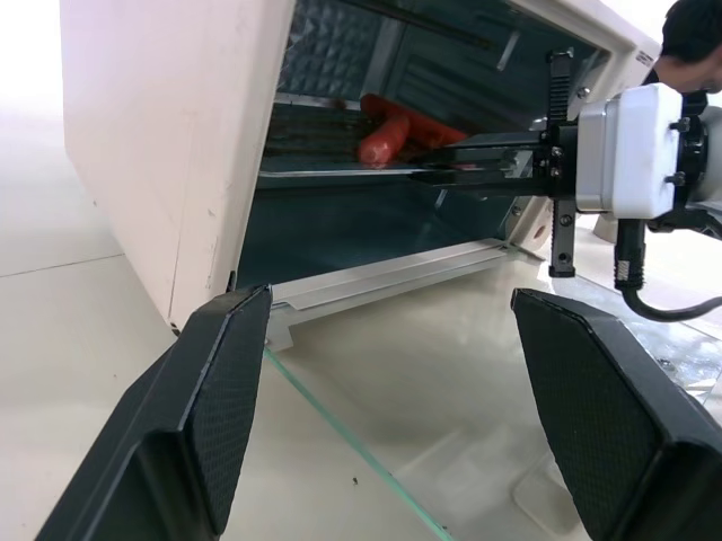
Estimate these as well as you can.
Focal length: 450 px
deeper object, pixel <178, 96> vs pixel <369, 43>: Pixel <369, 43>
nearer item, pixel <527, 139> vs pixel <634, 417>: Pixel <634, 417>
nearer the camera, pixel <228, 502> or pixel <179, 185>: Pixel <228, 502>
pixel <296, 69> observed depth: 40 cm
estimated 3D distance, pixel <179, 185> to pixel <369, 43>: 31 cm
